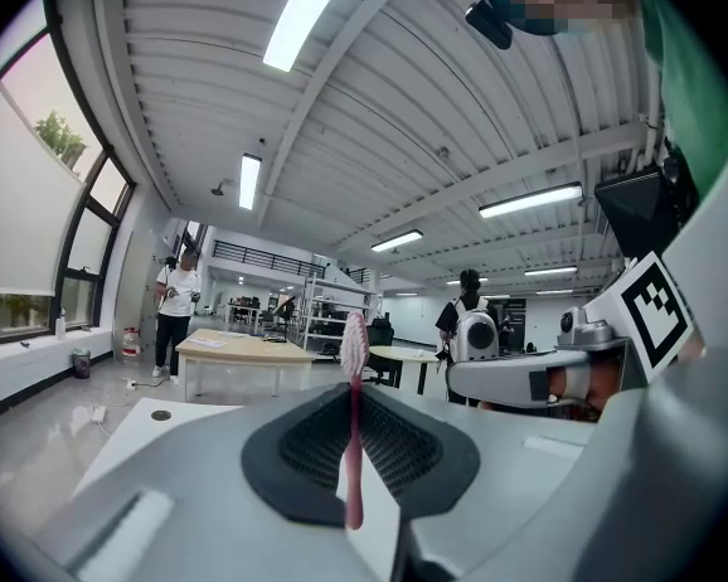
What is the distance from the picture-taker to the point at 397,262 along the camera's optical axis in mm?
4866

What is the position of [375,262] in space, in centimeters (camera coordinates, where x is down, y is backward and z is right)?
(-73.6, -486.7, 31.2)

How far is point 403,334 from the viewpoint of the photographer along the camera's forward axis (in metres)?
5.77

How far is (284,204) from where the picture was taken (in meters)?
2.94

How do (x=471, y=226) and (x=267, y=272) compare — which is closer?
(x=471, y=226)

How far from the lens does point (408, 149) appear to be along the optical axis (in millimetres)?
1703

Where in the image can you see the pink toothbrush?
[353,408]

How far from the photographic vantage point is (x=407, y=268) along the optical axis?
5.11 m

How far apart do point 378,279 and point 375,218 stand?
189.8 centimetres

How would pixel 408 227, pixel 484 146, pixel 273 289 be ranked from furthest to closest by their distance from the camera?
pixel 273 289, pixel 408 227, pixel 484 146

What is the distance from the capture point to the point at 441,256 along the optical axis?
4.32m

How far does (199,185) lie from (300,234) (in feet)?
7.63

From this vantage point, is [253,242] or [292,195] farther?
[253,242]

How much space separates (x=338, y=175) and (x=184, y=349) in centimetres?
244.3

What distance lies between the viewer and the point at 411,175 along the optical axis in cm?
210.0

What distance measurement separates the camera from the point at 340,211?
3102 millimetres

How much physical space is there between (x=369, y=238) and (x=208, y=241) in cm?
452.3

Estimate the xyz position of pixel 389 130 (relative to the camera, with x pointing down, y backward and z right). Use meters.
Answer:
(-1.540, -1.497, 0.271)
